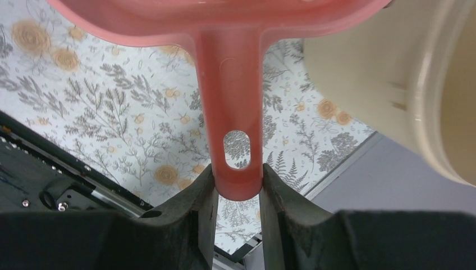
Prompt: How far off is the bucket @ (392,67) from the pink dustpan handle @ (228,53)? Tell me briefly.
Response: Straight line: 0.158 meters.

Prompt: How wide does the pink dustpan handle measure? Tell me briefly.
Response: Close to 0.024 meters.

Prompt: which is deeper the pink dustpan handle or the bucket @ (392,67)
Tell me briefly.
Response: The bucket is the farther one.

